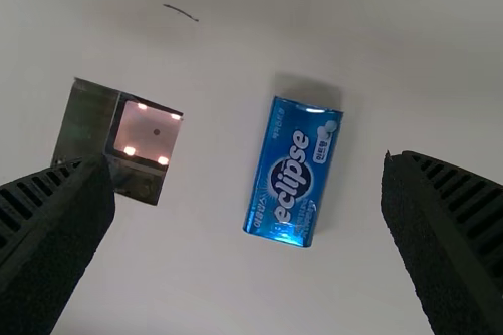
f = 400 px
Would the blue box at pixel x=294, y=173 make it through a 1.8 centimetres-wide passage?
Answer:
No.
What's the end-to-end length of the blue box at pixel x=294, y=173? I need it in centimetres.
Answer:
7.4
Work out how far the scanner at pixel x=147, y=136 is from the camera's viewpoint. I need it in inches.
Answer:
9.2
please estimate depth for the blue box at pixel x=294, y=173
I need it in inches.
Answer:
8.2
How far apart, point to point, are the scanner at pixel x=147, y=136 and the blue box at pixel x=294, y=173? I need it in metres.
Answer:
0.092
